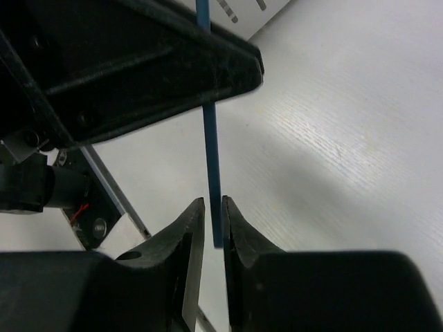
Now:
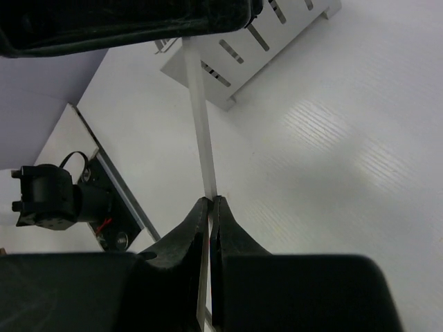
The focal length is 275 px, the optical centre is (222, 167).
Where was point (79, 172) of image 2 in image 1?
[55, 156]
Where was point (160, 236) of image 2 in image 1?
[145, 225]
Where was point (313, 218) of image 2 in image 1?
[315, 194]
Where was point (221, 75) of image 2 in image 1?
hidden
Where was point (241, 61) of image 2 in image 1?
[236, 20]
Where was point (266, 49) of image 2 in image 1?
[263, 8]
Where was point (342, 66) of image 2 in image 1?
[345, 28]
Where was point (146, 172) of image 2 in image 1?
[128, 153]
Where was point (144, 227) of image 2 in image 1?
[124, 213]
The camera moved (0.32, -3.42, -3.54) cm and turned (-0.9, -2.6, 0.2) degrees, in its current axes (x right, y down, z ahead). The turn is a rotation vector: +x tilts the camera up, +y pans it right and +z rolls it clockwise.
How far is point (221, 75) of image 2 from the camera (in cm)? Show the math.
In image 1: hidden, so can't triangulate
Depth ≈ 31.7 cm
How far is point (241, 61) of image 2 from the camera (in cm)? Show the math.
In image 1: (236, 20)
Lens distortion: small
With the camera's turn undone = (236, 20) rotated by (0.9, 2.6, -0.2) degrees = (248, 14)
Disparity in y = 14 − 61 = -47 px
Pixels from centre = 14 − 167 = -153 px
Depth = (focal length × move down − pixels from centre × move ahead) / disparity = (275 × (-3.42) − (-153) × (-3.54)) / (-47) = (-940.5 − 541.62) / (-47) = -1482.12 / (-47) = 31.5 cm
